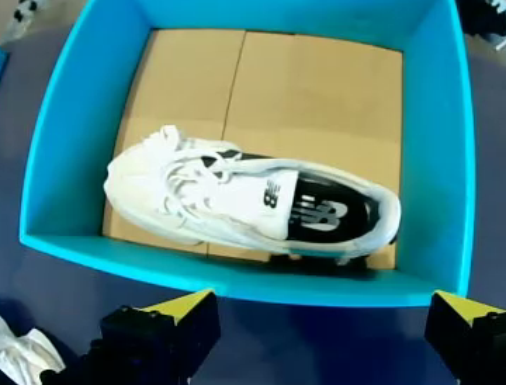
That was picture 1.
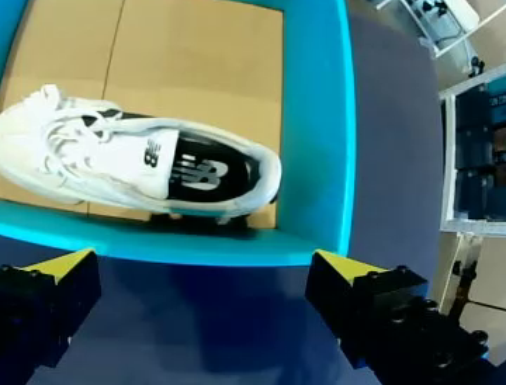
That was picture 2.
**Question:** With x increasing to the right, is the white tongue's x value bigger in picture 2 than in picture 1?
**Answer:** no

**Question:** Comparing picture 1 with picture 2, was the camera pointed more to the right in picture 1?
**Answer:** no

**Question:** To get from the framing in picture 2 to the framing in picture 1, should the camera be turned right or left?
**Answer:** left

